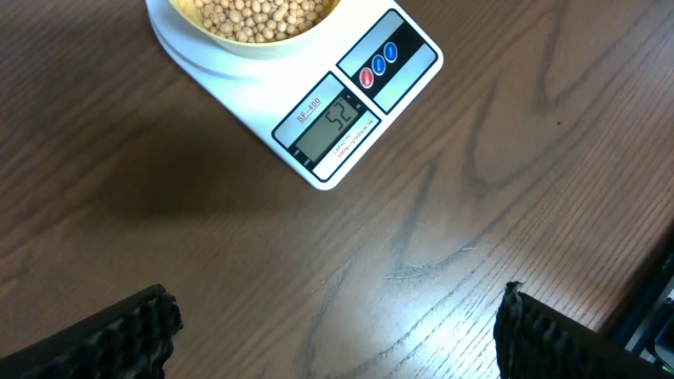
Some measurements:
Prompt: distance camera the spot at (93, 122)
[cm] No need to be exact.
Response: It's about 26 cm away.

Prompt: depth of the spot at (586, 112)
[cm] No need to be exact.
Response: Depth: 30 cm.

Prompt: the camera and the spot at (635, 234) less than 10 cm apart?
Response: No.

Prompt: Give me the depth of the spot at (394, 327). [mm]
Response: That's 270 mm.

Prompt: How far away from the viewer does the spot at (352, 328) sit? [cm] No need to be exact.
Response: Roughly 27 cm.

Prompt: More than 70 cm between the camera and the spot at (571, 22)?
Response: No.

